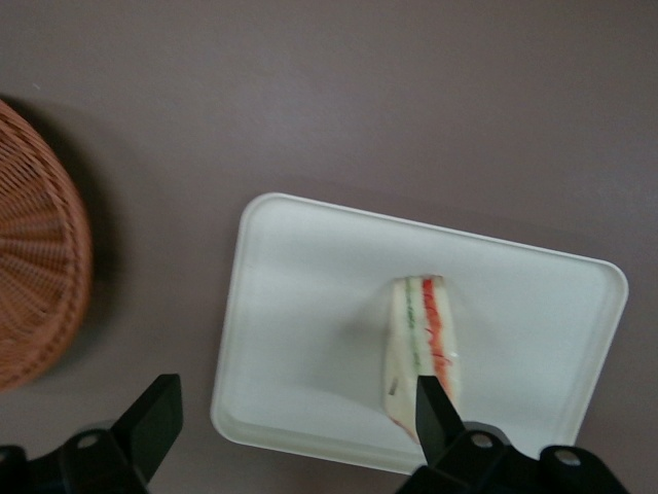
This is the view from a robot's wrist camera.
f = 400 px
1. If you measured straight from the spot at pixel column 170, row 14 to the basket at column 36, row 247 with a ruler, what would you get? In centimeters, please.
24.8
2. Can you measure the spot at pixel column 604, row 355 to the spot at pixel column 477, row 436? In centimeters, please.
38.3
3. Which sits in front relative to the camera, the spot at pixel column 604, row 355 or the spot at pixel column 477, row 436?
spot at pixel column 477, row 436
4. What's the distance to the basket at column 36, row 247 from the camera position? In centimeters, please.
37.6
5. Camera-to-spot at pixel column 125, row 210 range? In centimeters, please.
38.2
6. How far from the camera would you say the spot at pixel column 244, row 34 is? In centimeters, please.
35.2
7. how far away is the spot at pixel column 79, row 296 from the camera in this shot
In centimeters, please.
33.9
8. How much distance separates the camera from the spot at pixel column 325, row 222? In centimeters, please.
38.2
